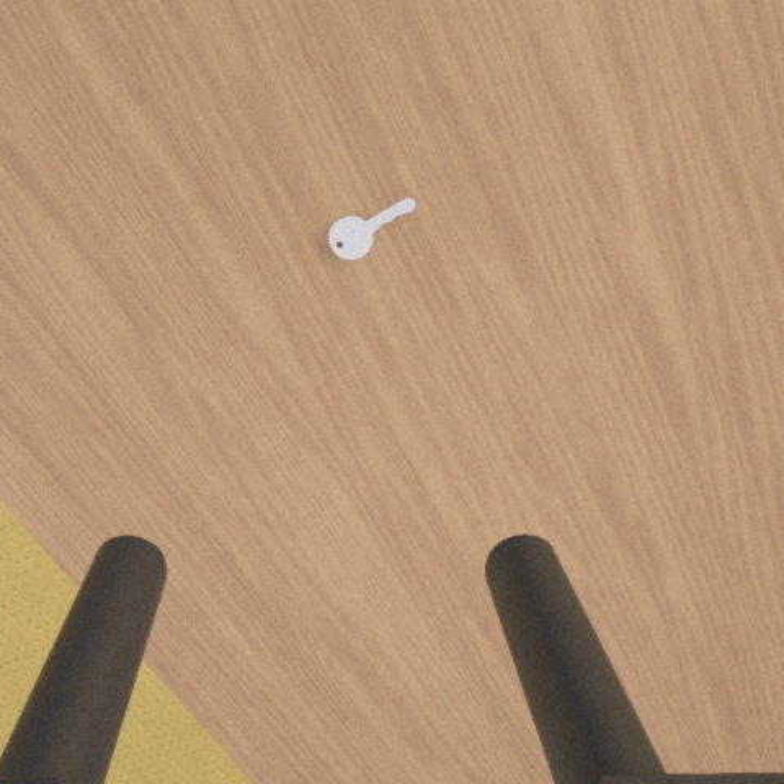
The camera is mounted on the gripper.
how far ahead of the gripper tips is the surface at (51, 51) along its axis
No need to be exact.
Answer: 30cm
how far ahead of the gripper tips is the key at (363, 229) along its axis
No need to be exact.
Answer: 29cm
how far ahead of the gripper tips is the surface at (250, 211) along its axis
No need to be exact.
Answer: 30cm
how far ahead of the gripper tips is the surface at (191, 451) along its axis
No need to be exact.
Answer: 31cm
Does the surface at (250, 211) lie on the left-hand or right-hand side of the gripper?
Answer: Left
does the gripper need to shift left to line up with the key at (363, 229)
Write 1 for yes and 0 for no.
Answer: 0
